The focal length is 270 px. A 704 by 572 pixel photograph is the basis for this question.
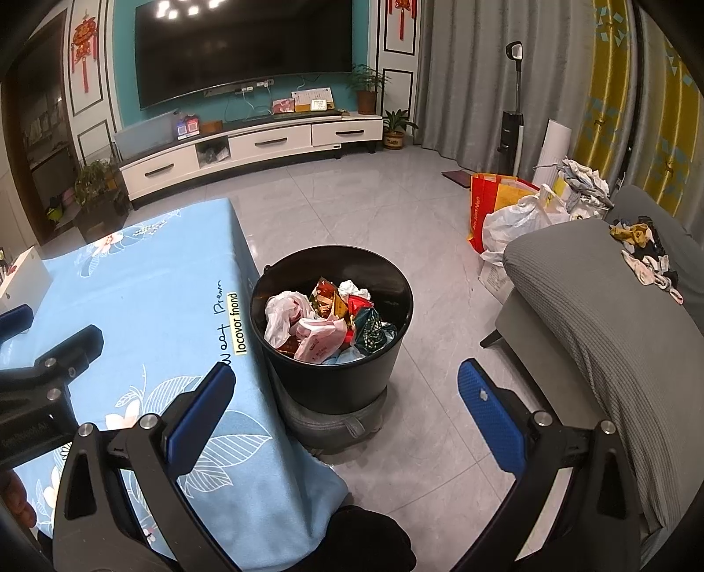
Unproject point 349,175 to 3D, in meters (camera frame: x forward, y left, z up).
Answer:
(1.718, -0.003, 0.745)

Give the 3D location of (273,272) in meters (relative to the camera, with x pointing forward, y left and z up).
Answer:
(0.395, 0.113, 0.021)

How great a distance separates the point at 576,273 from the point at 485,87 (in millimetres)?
1812

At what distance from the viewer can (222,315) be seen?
33.6 centimetres

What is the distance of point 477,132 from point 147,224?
2192 mm

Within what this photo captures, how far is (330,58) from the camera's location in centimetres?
154.0

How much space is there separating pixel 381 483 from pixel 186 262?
2.078 feet

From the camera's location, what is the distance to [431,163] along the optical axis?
2.001m

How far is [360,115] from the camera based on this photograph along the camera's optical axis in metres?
1.874

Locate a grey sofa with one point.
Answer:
[607, 317]

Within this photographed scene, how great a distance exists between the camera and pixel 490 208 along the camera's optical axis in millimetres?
1003

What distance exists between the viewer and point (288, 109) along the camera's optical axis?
5.753 ft

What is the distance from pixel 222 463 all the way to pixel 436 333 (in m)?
0.741

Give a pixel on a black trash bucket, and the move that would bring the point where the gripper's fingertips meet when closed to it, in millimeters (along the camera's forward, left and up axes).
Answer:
(332, 335), offset (196, 20, -22)

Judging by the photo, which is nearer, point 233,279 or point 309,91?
point 233,279

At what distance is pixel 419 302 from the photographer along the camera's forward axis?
92.2cm

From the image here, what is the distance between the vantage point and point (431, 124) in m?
2.122

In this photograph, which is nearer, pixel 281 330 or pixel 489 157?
pixel 281 330
